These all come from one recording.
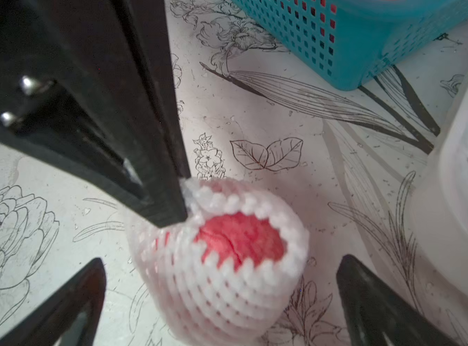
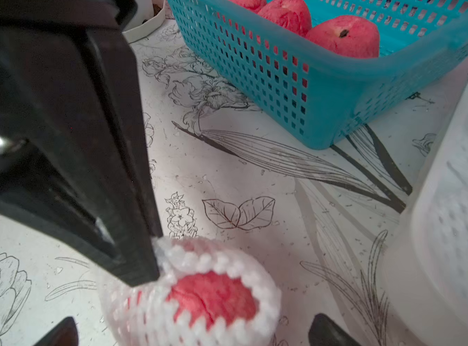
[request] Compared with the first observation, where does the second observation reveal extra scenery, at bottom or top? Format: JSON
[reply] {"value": "top"}
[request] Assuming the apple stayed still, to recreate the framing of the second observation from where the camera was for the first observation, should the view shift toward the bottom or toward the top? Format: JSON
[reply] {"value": "toward the top"}
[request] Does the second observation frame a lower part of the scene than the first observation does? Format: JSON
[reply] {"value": "no"}
